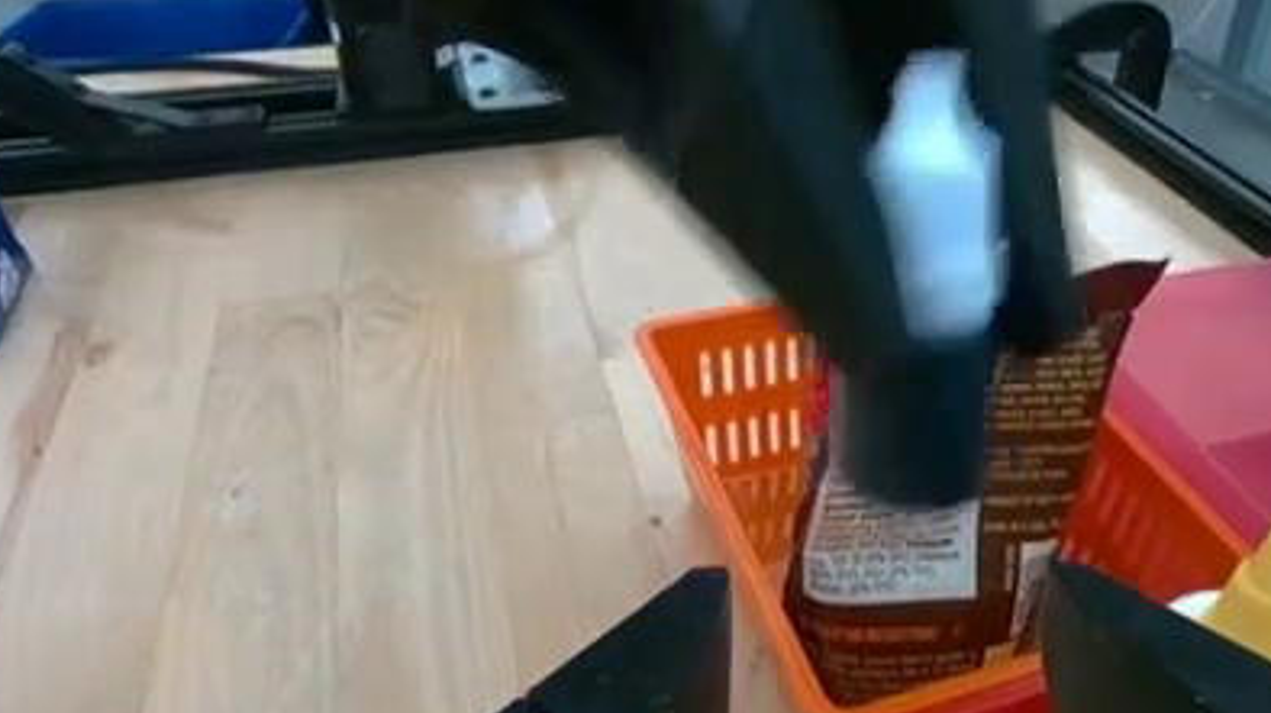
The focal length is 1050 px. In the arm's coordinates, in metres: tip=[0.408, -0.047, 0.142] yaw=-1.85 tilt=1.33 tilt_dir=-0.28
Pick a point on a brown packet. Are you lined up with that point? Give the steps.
Brown packet: pixel (924, 569)
Where the gripper would land if it went straight down: below the image
Error right in the image ≈ 0.021 m
Error up in the image ≈ 0.091 m
Image right, in the arm's axes = (cos(yaw), sin(yaw)) = (cos(-1.85), sin(-1.85)) = (-0.276, -0.961)
Image up, in the arm's axes = (-sin(yaw), cos(yaw)) = (0.961, -0.276)
Move = error right · image right + error up · image up = 0.021 · (-0.276, -0.961) + 0.091 · (0.961, -0.276) = (0.082, -0.045) m
Goal = tip + move = (0.408, -0.047) + (0.082, -0.045) = (0.490, -0.092) m
Distance to move = √(0.082² + (-0.045)²) = 0.094 m
Lined up (within 0.02 m)? 0.094 ≥ 0.02, so no
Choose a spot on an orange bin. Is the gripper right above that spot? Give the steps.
Orange bin: pixel (727, 424)
Where the gripper would land if it went straight down: below the image
Error right in the image ≈ -0.028 m
Error up in the image ≈ 0.193 m
Image right, in the arm's axes = (cos(yaw), sin(yaw)) = (cos(-1.85), sin(-1.85)) = (-0.276, -0.961)
Image up, in the arm's axes = (-sin(yaw), cos(yaw)) = (0.961, -0.276)
Move = error right · image right + error up · image up = -0.028 · (-0.276, -0.961) + 0.193 · (0.961, -0.276) = (0.193, -0.026) m
Goal = tip + move = (0.408, -0.047) + (0.193, -0.026) = (0.601, -0.073) m
Distance to move = √(0.193² + (-0.026)²) = 0.195 m
Lined up (within 0.02 m)? 0.195 ≥ 0.02, so no
